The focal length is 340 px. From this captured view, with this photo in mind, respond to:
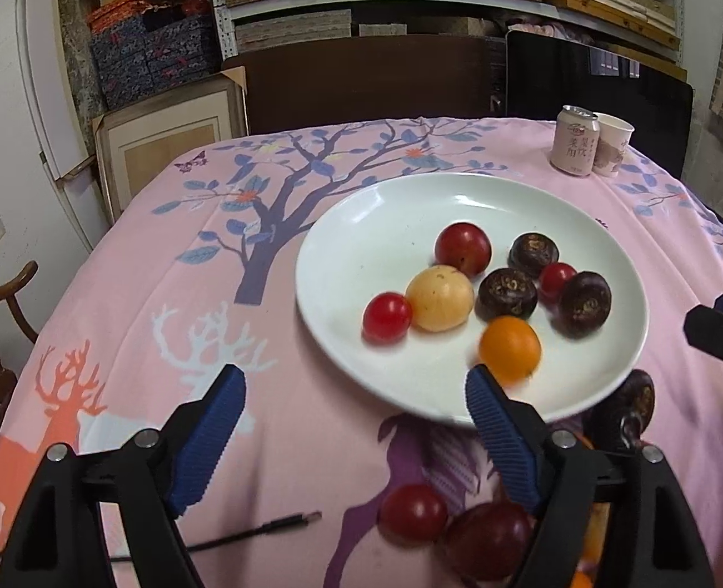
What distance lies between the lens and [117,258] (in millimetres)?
295

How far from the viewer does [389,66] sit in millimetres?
916

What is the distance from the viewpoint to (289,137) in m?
0.509

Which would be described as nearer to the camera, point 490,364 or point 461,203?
point 490,364

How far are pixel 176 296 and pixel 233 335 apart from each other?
73 millimetres

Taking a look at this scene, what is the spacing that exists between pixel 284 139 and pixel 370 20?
0.796m

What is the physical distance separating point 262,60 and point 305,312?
1067 millimetres

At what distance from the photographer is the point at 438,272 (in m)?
0.206

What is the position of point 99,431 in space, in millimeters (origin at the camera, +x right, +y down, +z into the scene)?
(-173, 94, 163)

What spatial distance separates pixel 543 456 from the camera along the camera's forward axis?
0.226ft

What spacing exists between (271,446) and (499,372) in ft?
0.422

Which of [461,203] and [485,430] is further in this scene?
[461,203]

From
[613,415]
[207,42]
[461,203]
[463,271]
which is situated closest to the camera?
[613,415]

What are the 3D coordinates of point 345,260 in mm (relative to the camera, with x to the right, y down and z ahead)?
(-12, -26, 261)

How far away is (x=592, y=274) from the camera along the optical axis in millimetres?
185

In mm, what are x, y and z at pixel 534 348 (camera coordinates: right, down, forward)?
(90, 29, 161)

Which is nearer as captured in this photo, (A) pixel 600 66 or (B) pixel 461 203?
(B) pixel 461 203

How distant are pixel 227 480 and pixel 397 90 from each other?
3.693 ft

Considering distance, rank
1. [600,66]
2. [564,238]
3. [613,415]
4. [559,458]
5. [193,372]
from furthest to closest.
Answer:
[600,66], [564,238], [193,372], [613,415], [559,458]

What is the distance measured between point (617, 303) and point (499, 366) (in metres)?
0.123

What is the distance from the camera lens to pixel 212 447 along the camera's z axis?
8.2 centimetres

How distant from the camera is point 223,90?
904mm

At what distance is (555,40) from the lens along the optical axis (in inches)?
28.89
